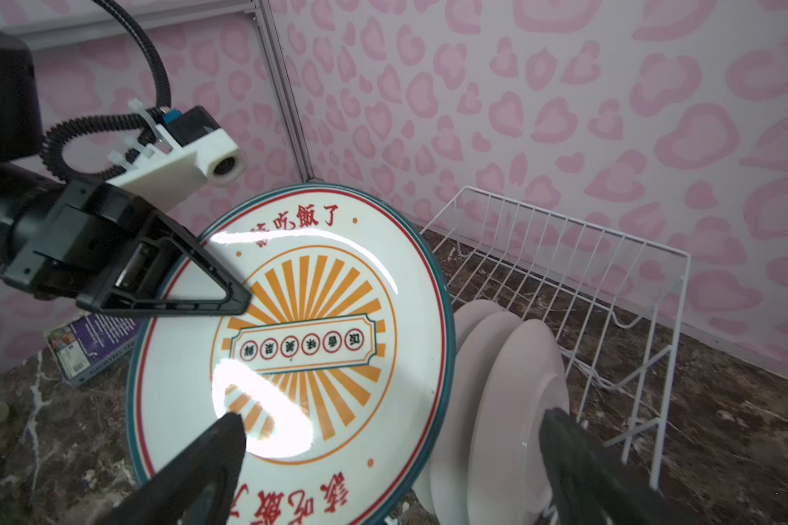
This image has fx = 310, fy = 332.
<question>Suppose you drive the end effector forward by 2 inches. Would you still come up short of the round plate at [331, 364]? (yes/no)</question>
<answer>yes</answer>
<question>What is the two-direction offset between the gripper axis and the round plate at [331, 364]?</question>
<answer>left by 1.3 inches / down by 2.0 inches</answer>
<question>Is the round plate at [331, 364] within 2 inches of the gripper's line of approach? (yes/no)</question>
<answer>no</answer>
